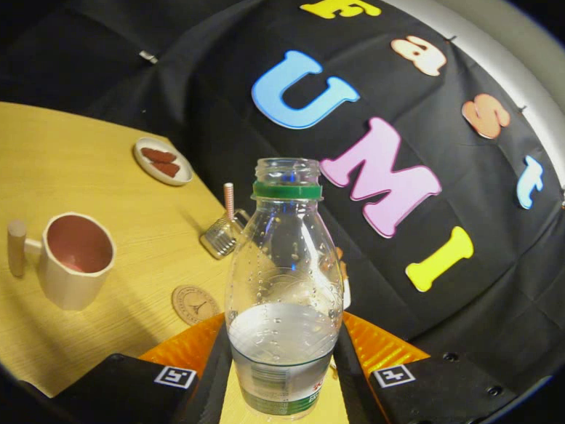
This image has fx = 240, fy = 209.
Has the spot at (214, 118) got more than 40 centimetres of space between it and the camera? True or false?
true

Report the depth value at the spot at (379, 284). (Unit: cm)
71.8 centimetres

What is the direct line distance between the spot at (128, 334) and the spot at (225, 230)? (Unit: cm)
32.9 centimetres

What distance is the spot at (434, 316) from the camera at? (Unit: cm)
68.8 centimetres

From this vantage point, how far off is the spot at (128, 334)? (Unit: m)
0.206 metres

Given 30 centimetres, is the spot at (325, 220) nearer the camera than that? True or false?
false

